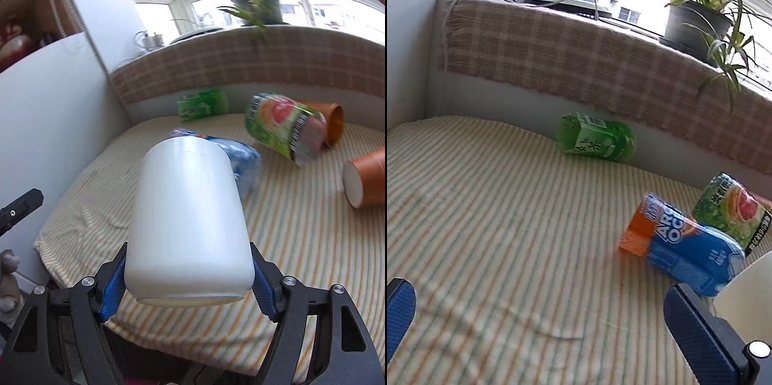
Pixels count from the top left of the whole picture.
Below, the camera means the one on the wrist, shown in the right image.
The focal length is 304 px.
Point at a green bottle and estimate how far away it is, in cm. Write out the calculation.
Pixel: (598, 136)
Opposite edges: (592, 158), (599, 118)
Size in the image = √((599 − 592)² + (158 − 118)²) = 41 px
True size ≈ 5.9 cm
Depth = focal length × true size / size in the image = 304 × 5.9 / 41 = 43.7 cm
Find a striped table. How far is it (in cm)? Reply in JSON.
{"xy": [487, 241], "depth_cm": 27.0}
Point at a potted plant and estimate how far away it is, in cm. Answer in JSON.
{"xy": [704, 14], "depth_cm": 43.5}
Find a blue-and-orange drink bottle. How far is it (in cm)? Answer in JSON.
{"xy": [679, 244], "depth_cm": 25.3}
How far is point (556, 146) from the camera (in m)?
0.452
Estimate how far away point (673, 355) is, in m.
0.209
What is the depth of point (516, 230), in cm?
29.0
